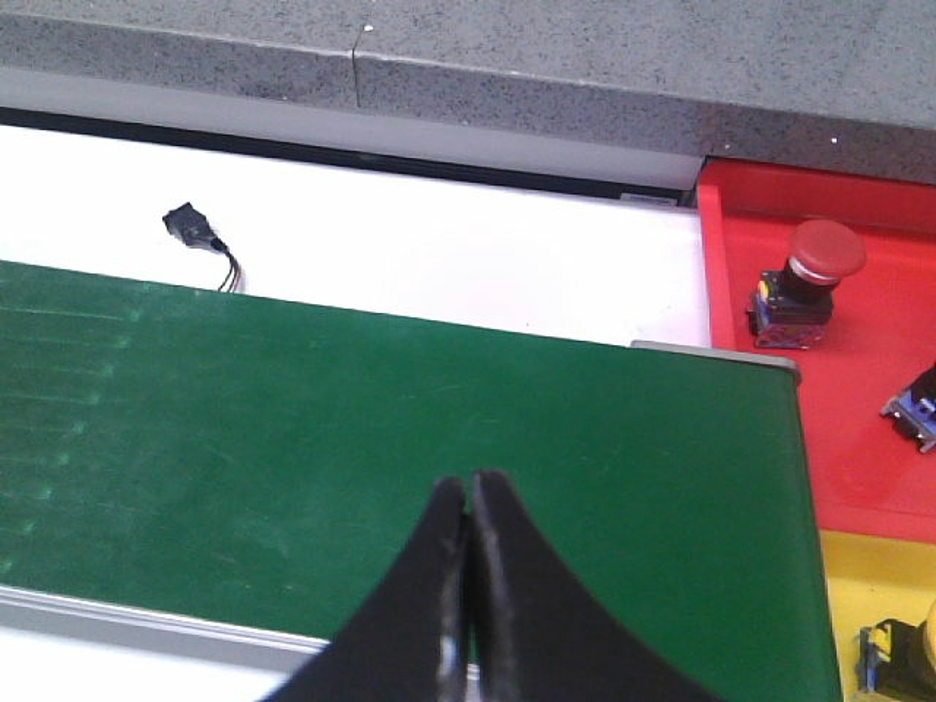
Prompt: If the robot picked up the red tray at column 872, row 478, which way would it have to carry it in the image to reach the red button, down or up?
Response: up

Prompt: which way from the red tray at column 872, row 478 is the gripper in the image, left or right?
Response: left

Prompt: Seen in this image, does the gripper lie left or right of the red button?
Response: left

Prompt: After a forward step of 10cm, would the gripper's fingertips sit beyond the red button? True or false?
Response: False

